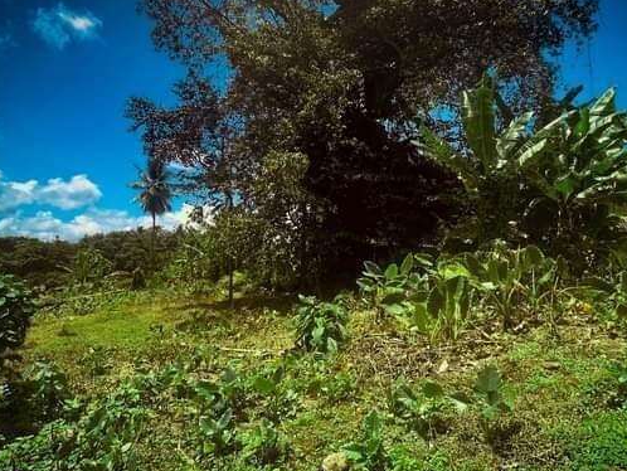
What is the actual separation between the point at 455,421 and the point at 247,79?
9427 mm

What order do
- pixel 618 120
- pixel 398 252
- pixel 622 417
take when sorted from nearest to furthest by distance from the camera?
pixel 622 417, pixel 618 120, pixel 398 252

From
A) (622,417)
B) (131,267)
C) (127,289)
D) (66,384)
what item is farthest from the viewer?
(131,267)

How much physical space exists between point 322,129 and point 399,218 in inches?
109

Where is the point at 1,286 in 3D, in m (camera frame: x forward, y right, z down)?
(3.86, -2.70, 0.44)

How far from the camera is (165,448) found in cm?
311

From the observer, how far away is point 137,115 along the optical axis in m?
11.6

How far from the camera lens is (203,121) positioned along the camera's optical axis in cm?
1159

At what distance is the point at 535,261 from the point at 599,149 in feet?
9.54

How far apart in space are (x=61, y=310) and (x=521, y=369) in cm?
1169

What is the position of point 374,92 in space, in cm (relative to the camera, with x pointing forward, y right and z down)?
(1139, 161, -374)

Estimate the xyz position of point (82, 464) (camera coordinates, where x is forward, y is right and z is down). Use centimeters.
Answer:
(268, -139, 138)

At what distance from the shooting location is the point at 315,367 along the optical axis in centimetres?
432

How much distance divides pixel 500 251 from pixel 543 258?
0.75 metres

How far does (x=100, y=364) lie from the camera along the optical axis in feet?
18.1

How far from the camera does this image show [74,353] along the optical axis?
6339 millimetres

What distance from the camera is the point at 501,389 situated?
3242 mm

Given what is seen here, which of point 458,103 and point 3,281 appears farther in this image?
point 458,103

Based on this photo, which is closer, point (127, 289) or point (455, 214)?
point (455, 214)

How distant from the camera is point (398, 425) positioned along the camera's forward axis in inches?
118

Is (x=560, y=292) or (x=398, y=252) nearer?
(x=560, y=292)

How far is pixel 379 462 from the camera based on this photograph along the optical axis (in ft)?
8.38

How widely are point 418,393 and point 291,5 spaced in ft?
35.5
